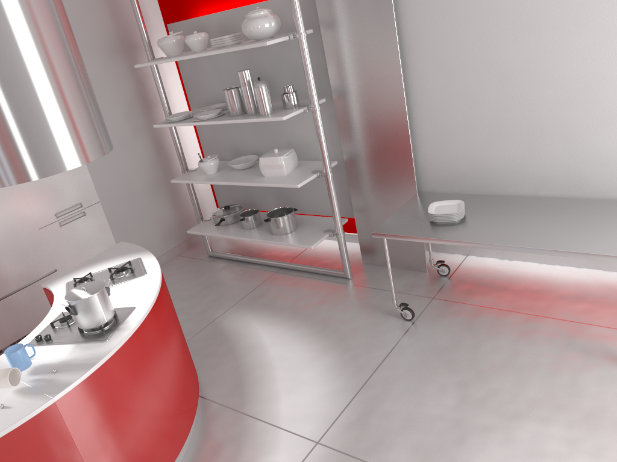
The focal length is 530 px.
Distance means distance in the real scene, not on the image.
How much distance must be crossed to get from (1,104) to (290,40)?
6.78 feet

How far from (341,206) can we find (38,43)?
277 centimetres

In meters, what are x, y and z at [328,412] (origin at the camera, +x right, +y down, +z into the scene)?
(0.11, 1.03, 3.02)

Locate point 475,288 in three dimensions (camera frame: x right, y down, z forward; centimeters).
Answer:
(121, 42, 390)

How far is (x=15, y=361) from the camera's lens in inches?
91.5

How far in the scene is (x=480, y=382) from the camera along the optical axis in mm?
3003

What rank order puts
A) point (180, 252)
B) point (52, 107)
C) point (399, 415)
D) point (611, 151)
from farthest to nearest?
point (180, 252)
point (611, 151)
point (399, 415)
point (52, 107)

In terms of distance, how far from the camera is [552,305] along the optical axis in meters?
3.52

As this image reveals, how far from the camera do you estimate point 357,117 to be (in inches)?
157

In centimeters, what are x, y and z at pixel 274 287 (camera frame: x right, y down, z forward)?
(-29, 48, 452)

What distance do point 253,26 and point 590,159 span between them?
2379mm

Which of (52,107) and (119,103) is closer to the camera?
(52,107)

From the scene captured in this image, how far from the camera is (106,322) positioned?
2.57 m

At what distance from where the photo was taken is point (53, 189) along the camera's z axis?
4.52 m

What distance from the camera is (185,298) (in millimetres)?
4669

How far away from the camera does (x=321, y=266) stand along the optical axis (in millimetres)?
4718

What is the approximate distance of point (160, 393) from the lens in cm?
271

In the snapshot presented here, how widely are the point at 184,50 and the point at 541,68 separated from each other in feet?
10.1

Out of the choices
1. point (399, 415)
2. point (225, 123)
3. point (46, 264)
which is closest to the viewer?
point (399, 415)

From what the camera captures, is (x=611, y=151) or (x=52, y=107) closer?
(x=52, y=107)

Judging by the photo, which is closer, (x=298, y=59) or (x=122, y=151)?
(x=298, y=59)

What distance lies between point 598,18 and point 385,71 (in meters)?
1.31

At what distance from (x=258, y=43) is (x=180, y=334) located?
6.48ft
